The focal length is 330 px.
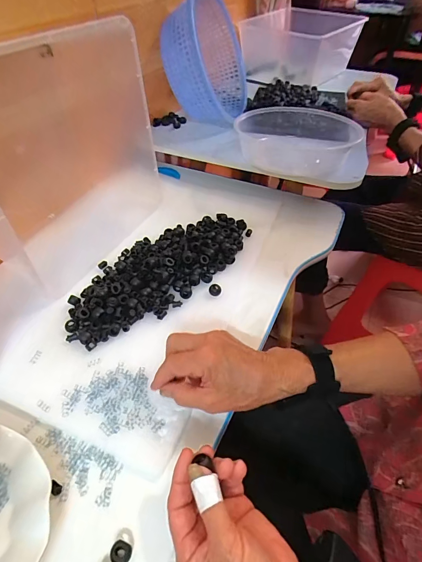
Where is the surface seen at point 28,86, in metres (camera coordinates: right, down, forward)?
(-0.283, -0.303, 0.508)

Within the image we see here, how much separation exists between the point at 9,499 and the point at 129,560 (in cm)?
12.5

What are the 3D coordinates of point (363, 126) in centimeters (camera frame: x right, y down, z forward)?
(34.8, -35.5, 75.8)

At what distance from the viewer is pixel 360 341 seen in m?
0.37

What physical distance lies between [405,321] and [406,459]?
43.53 inches

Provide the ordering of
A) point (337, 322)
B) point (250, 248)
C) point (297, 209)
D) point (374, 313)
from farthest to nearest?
point (374, 313)
point (337, 322)
point (297, 209)
point (250, 248)

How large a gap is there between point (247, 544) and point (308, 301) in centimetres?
88.5

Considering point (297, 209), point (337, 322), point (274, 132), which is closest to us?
point (297, 209)

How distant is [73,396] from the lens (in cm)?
38.1

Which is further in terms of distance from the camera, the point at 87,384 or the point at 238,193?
the point at 238,193

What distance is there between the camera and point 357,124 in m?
0.72

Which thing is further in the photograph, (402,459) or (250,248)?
(250,248)

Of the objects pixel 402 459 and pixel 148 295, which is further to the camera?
pixel 148 295

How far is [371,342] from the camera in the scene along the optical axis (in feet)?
1.19

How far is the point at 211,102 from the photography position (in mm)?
729

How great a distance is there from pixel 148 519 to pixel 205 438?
0.09 meters

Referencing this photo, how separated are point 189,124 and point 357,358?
0.70 meters

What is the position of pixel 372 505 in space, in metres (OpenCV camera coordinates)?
(0.190, 0.263, 0.400)

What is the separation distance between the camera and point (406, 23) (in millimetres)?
1763

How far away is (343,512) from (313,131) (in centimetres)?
70.5

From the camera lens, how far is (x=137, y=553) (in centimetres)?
29.5

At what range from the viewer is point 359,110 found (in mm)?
756

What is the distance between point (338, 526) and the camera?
15.70 inches
